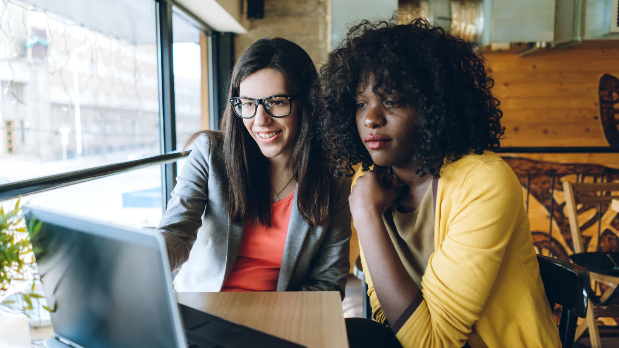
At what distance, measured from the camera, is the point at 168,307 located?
47 centimetres

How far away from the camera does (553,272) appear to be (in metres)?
0.95

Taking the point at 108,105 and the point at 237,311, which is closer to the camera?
the point at 237,311

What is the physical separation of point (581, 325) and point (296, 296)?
2.22 meters

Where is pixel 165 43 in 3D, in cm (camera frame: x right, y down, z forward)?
(-82, -74, 237)

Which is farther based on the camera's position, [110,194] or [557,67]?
[557,67]

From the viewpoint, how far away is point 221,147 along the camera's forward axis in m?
1.28

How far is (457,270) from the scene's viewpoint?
0.81 m

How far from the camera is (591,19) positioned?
3188 mm

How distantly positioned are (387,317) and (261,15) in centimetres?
306

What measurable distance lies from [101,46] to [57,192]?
0.74 meters

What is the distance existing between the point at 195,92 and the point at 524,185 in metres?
2.87

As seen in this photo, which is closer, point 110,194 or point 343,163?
point 343,163

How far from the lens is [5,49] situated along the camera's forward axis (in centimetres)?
133

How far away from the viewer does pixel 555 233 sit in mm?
3723

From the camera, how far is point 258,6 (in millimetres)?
3391

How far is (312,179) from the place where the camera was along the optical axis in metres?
1.23

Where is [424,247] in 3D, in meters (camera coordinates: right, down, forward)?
(0.27, 0.17, 0.97)

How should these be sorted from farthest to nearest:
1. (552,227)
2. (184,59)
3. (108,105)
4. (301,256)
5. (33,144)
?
(552,227)
(184,59)
(108,105)
(33,144)
(301,256)

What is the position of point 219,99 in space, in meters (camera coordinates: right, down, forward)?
(-0.76, -0.63, 3.55)

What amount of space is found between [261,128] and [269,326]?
60 cm

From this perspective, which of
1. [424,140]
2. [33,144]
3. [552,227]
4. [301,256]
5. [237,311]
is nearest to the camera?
[237,311]

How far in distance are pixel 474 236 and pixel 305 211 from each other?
49 cm
